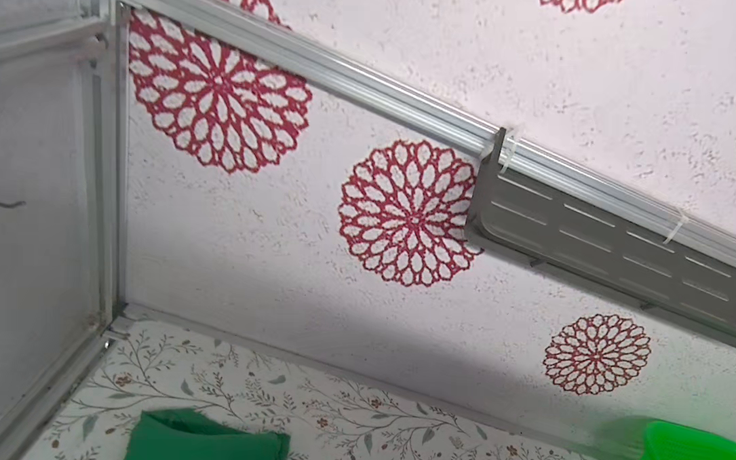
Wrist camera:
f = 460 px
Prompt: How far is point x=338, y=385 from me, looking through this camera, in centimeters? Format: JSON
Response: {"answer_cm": 70.7}

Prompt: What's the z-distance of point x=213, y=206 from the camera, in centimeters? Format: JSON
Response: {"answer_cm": 65.3}

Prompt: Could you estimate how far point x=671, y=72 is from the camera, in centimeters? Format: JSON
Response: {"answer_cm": 47.4}

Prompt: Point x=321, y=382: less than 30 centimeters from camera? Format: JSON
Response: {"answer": false}

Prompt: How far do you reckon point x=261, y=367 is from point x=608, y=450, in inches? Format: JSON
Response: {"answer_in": 24.6}

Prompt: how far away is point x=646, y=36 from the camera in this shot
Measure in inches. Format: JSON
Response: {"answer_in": 18.2}

